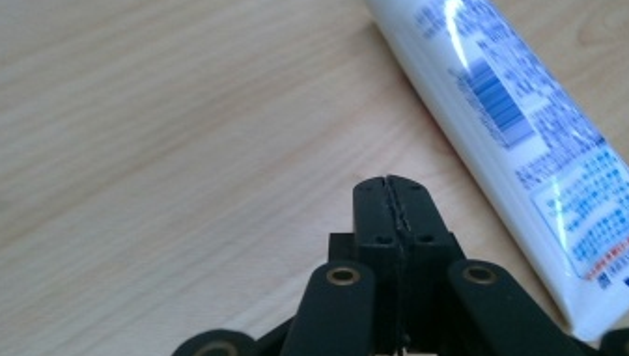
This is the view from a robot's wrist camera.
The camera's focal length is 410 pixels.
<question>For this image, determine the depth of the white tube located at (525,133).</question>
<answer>Estimated at 13.4 cm.</answer>
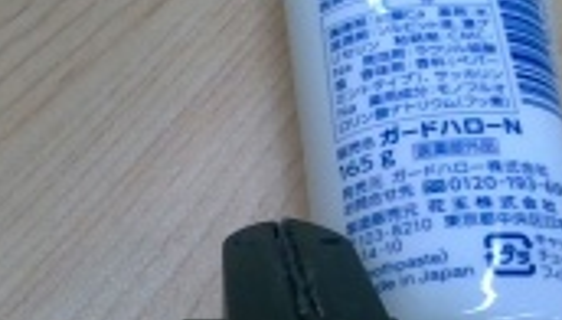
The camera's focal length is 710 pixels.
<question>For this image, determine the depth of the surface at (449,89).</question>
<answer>Estimated at 10.9 cm.</answer>
